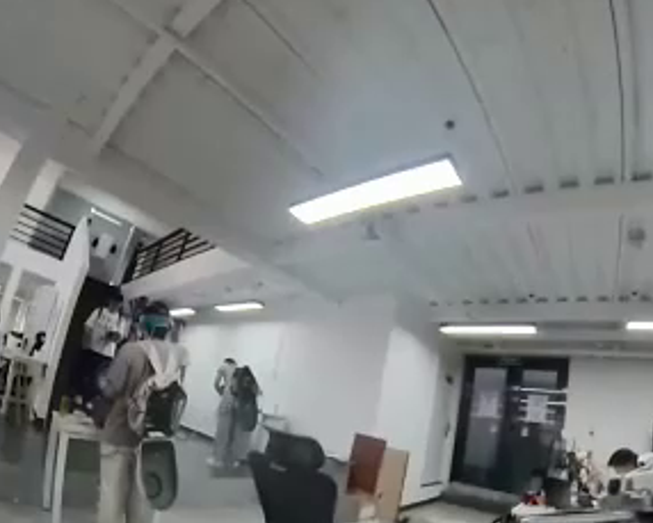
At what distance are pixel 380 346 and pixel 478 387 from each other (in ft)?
7.373

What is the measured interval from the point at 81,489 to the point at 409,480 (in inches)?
150.73

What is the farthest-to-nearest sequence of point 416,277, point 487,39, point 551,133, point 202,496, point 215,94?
point 416,277 → point 202,496 → point 215,94 → point 551,133 → point 487,39

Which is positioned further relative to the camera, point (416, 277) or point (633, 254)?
point (416, 277)

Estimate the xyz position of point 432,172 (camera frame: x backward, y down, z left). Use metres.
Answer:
(-1.770, -0.481, -0.537)

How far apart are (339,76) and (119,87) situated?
4.951 feet

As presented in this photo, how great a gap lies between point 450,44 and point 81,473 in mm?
3947

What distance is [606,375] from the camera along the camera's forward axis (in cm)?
375.0

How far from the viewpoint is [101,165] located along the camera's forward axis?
281.3 cm

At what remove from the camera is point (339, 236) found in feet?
10.688

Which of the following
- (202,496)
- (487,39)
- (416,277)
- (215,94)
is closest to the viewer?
(487,39)

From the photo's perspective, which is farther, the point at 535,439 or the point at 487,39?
the point at 535,439

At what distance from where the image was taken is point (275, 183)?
9.742 ft

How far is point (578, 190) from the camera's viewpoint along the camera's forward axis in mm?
1947

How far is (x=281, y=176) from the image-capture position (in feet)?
9.423

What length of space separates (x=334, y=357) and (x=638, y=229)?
11.751 ft

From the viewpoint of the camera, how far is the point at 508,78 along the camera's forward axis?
62.14 inches

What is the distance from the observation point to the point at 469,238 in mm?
2945

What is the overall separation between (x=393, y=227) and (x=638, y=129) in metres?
1.871

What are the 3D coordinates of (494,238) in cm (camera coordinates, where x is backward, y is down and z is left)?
(-284.6, -25.3, -145.7)

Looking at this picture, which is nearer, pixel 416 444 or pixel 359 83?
pixel 359 83

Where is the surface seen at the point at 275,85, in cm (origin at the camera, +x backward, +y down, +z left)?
(-205.8, -104.8, 31.9)

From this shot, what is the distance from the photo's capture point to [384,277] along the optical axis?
414.7 cm
